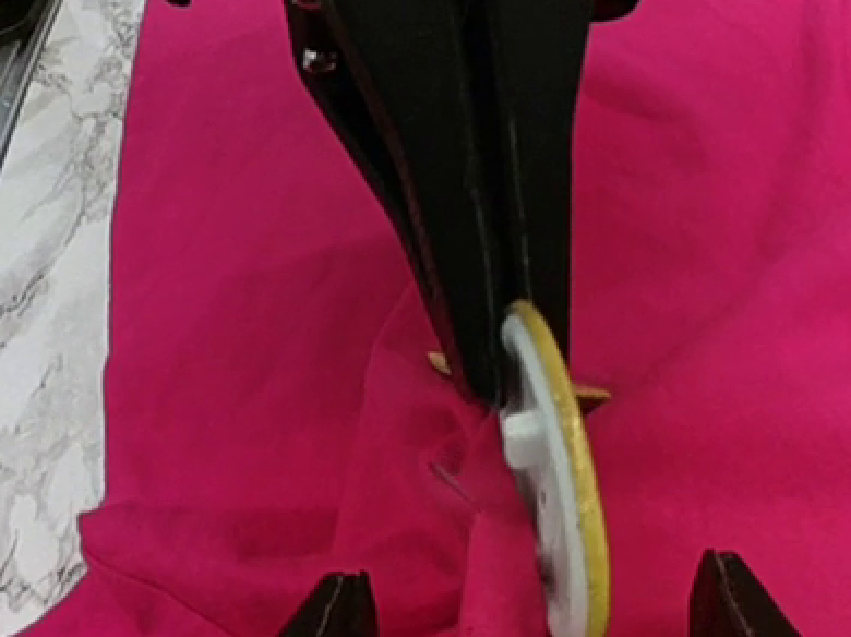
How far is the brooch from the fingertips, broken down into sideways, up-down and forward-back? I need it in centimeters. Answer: right by 0.5, up by 2.6, back by 0.6
